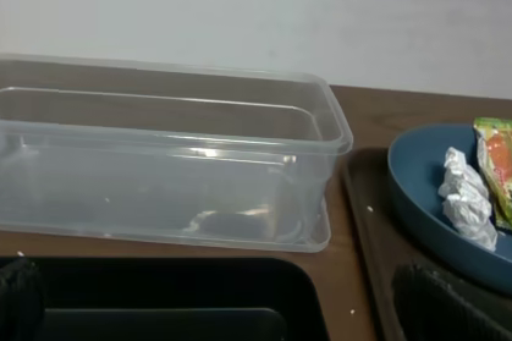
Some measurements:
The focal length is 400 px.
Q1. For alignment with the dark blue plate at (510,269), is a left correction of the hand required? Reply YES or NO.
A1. NO

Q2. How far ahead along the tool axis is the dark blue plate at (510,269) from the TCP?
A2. ~0.126m

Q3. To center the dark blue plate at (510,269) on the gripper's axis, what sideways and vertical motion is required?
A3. right 0.194m, down 0.119m

